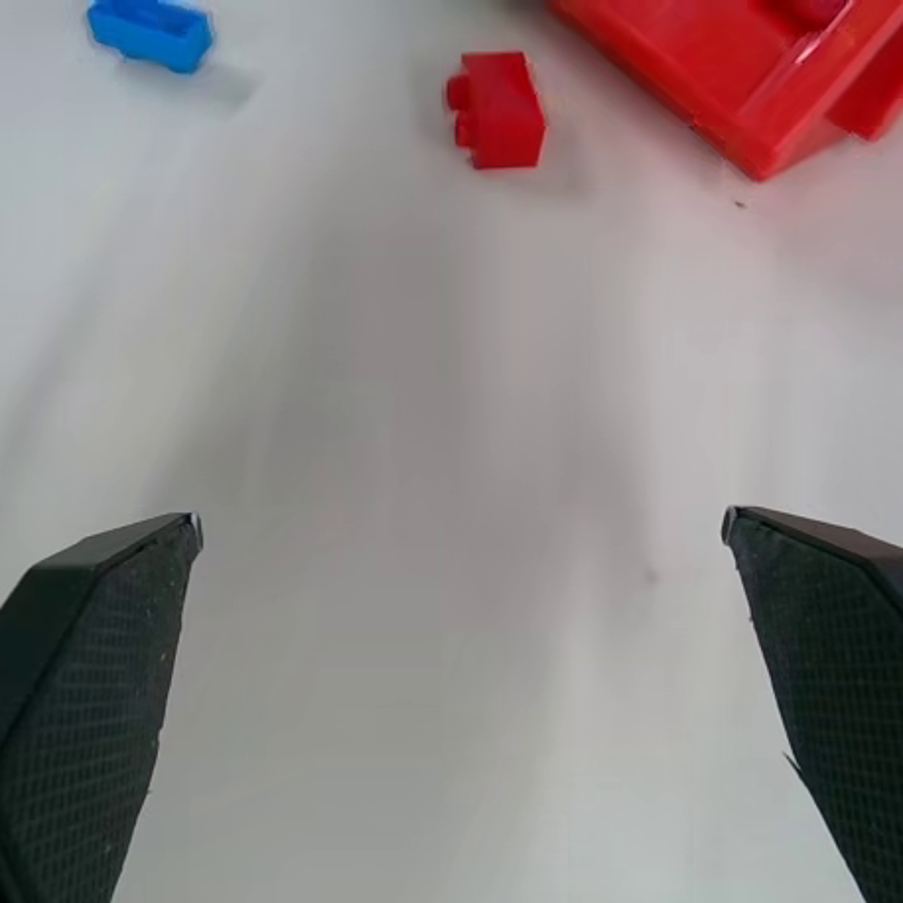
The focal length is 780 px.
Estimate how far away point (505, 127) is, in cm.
21.3
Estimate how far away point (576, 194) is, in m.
0.23
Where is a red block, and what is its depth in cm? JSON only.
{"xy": [501, 123], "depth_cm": 21.2}
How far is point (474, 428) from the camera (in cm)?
18.8
